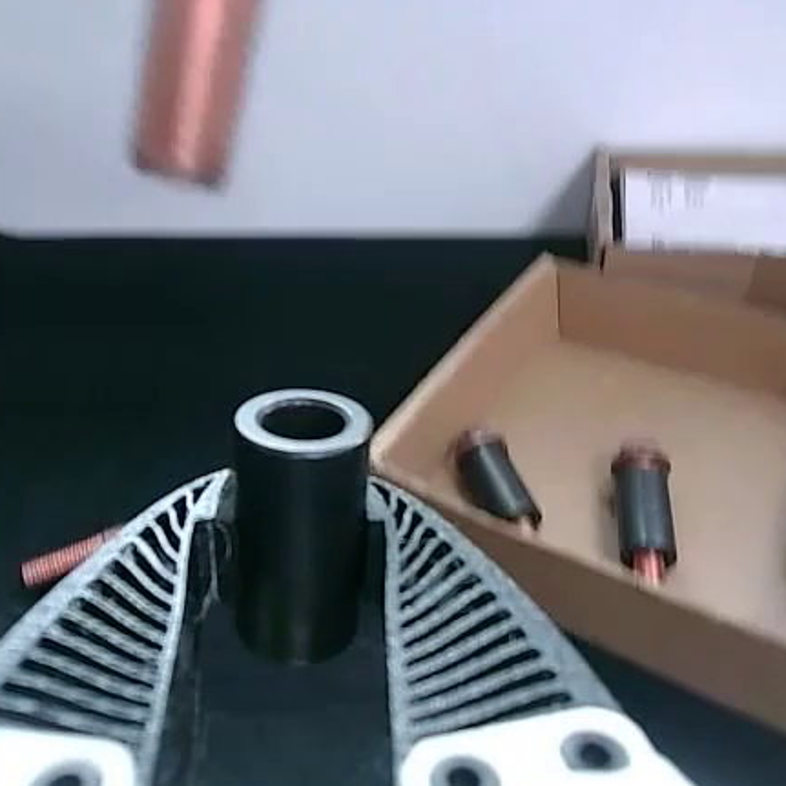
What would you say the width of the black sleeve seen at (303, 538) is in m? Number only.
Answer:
0.020
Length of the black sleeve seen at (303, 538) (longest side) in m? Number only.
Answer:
0.042
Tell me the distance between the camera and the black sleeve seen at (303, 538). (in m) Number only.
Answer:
0.117
